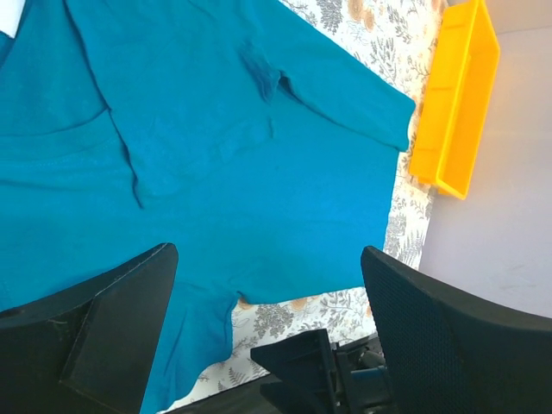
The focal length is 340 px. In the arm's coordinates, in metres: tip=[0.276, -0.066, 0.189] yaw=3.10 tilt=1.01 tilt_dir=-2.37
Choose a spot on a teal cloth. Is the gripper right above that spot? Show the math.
Teal cloth: at (208, 127)
Going straight down, the gripper lands at: (105, 199)
Offset right in the image ≈ 0.099 m
Offset up in the image ≈ 0.056 m
Image right, in the arm's axes = (cos(yaw), sin(yaw)) = (cos(3.10), sin(3.10)) = (-0.999, 0.042)
Image up, in the arm's axes = (-sin(yaw), cos(yaw)) = (-0.042, -0.999)
Move = offset right × image right + offset up × image up = 0.099 × (-0.999, 0.042) + 0.056 × (-0.042, -0.999) = (-0.101, -0.052) m
Target = tip + move = (0.276, -0.066) + (-0.101, -0.052) = (0.175, -0.118) m
Distance to move = √((-0.101)² + (-0.052)²) = 0.114 m
Lined up (within 0.02 m)? 0.114 ≥ 0.02, so no
